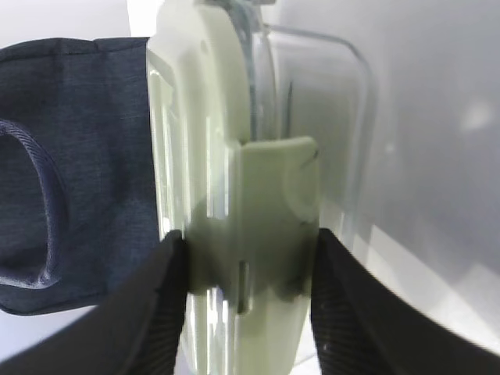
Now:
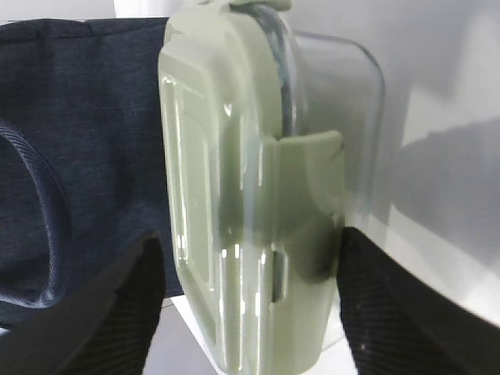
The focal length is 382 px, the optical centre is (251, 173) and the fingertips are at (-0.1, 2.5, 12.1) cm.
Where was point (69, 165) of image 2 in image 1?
[72, 164]
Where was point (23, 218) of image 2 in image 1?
[30, 210]
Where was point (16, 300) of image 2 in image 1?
[18, 282]
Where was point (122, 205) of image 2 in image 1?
[118, 202]
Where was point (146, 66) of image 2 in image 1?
[143, 79]
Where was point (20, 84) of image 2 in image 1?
[33, 93]
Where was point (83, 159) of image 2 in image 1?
[85, 159]
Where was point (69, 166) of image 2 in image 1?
[72, 165]
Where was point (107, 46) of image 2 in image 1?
[110, 61]
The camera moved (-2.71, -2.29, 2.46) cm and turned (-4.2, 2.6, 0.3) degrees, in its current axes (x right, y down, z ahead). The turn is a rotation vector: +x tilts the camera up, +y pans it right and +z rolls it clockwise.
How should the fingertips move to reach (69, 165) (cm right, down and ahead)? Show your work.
In image 1: (72, 164)
Lens distortion: small
Corrected for the turn = (72, 164) rotated by (4.2, -2.6, -0.3) degrees = (49, 136)
Disparity in y = 136 - 165 = -29 px
Pixels from centre = 136 - 173 = -37 px
Depth = (focal length * move down - pixels from centre * move ahead) / disparity = (382 * (-2.29) - (-37) * 2.46) / (-29) = (-874.78 - (-91.02)) / (-29) = -783.76 / (-29) = 27.0 cm
Right of the camera = (x - centre x) * depth / focal length = (69 - 251) * 27.0 / 382 = -12.9 cm
Down from the camera = (y - centre y) * depth / focal length = (165 - 173) * 27.0 / 382 = -0.6 cm
Offset = (right, down, depth) - fingertips = (-12.9, -0.6, 27.0) - (-0.1, 2.5, 12.1) = (-12.8, -3.1, 14.9) cm
Would closing now pinch that exact spot? no
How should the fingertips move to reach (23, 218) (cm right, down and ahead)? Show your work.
In image 1: (30, 210)
Lens distortion: small
Corrected for the turn = (30, 210) rotated by (4.2, -2.6, -0.3) degrees = (7, 184)
Disparity in y = 184 - 218 = -34 px
Pixels from centre = 184 - 173 = 11 px
Depth = (focal length * move down - pixels from centre * move ahead) / disparity = (382 * (-2.29) - 11 * 2.46) / (-34) = (-874.78 - 27.06) / (-34) = -901.84 / (-34) = 26.5 cm
Right of the camera ~ -15.6 cm
Down from the camera ~ 3.1 cm
Offset = (right, down, depth) - fingertips = (-15.6, 3.1, 26.5) - (-0.1, 2.5, 12.1) = (-15.5, 0.6, 14.4) cm
Would closing now pinch that exact spot? no
